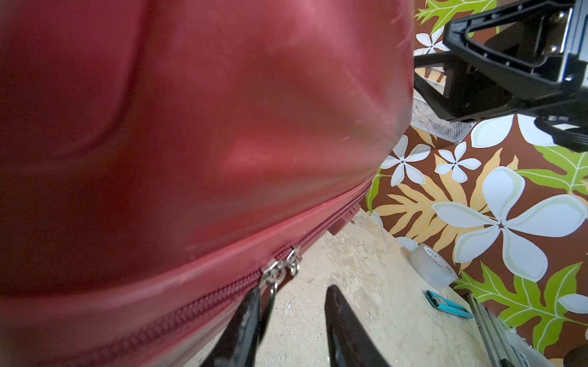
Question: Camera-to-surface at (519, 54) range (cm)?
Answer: 15.7

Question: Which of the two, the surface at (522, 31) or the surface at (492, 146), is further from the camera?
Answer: surface at (492, 146)

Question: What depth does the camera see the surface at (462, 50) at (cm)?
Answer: 15.1

